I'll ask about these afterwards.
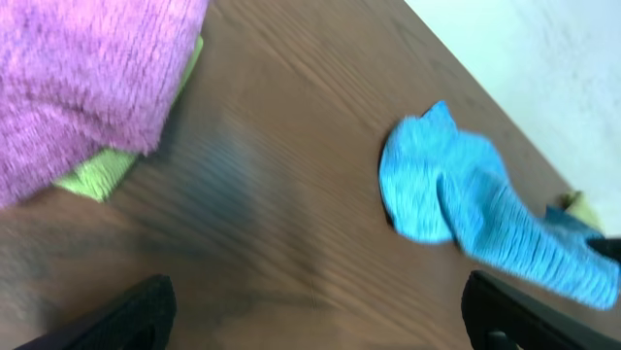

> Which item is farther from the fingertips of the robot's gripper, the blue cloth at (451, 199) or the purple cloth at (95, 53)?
blue cloth
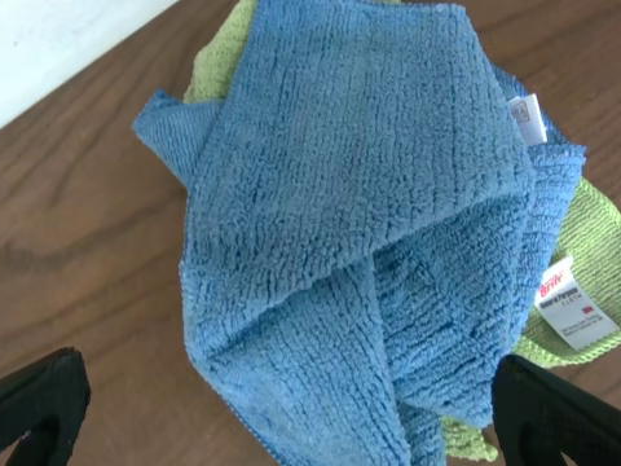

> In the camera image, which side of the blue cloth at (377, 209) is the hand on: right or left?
left
